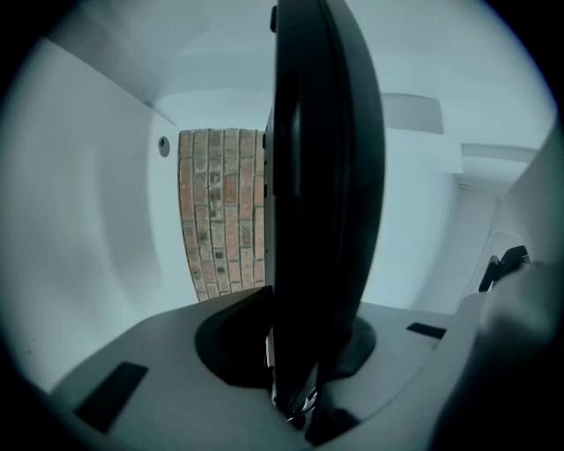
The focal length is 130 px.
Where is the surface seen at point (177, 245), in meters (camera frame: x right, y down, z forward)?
(-0.425, 0.078, 0.461)

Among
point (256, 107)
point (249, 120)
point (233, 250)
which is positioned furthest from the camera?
point (233, 250)

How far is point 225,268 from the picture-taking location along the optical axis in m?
0.598

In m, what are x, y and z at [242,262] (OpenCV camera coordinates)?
(-0.188, 0.175, 0.611)

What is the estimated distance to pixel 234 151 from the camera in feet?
1.524

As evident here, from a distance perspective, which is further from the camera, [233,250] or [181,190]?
[233,250]

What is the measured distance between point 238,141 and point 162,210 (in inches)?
14.68

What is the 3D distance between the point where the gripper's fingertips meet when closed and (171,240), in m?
0.523

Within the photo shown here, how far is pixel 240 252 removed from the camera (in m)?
0.592

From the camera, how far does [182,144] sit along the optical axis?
403 millimetres

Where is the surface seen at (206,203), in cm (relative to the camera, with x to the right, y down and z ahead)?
(-30.5, -9.1, 49.6)

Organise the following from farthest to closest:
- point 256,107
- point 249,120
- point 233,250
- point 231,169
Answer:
point 233,250 > point 231,169 > point 249,120 > point 256,107

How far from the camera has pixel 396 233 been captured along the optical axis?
0.568 meters

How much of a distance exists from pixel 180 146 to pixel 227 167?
8.58 inches

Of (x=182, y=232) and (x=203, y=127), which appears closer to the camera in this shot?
(x=203, y=127)

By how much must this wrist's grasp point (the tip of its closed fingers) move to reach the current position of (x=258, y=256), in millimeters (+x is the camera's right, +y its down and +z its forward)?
(-120, 92, 512)

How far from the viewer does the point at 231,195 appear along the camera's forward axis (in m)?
0.512

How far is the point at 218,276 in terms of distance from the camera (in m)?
0.601

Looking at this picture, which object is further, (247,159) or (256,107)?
(247,159)

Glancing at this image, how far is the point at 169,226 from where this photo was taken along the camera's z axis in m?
0.405

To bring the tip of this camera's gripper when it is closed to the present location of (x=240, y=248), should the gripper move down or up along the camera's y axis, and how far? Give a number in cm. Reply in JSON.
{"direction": "down", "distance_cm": 4.9}

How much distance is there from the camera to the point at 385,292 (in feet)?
2.446

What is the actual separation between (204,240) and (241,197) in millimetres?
249

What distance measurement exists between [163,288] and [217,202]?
0.376m

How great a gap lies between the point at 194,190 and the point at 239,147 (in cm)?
24.6

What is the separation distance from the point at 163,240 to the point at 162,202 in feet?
0.430
